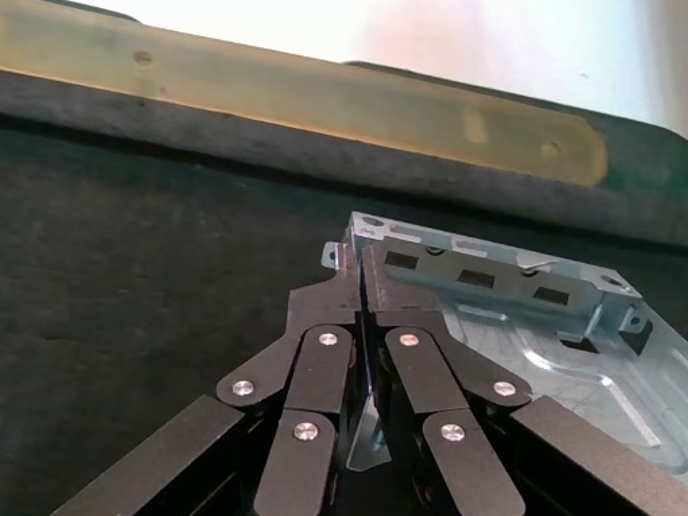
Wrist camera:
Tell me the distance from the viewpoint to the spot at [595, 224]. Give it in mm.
272 millimetres
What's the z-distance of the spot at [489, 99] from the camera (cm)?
29 centimetres
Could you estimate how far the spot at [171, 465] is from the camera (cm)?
8 centimetres
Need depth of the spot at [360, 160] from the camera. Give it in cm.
25 centimetres
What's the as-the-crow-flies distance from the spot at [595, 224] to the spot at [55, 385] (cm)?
23 centimetres
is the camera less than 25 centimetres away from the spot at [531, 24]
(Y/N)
N
